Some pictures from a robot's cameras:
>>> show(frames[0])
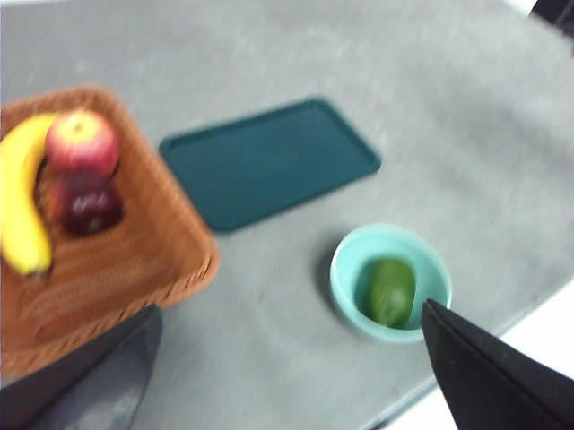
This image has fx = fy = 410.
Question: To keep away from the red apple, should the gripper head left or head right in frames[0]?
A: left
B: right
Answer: B

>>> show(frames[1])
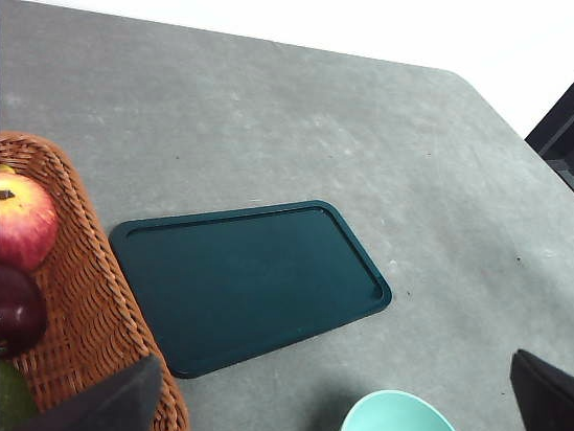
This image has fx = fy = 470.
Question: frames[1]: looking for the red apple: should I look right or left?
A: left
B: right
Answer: A

